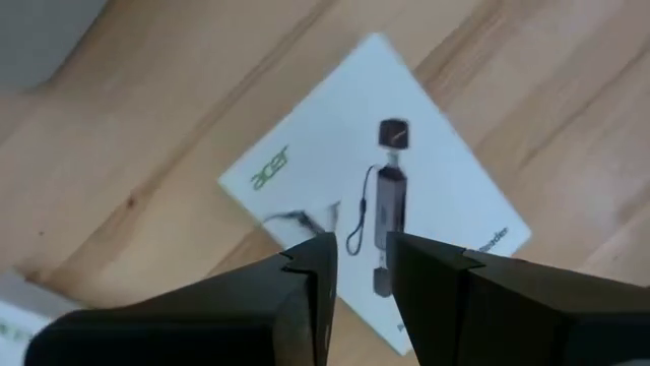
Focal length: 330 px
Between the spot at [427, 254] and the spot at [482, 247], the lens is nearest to the spot at [427, 254].
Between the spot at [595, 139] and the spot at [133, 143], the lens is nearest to the spot at [133, 143].
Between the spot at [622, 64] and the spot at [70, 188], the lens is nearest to the spot at [70, 188].
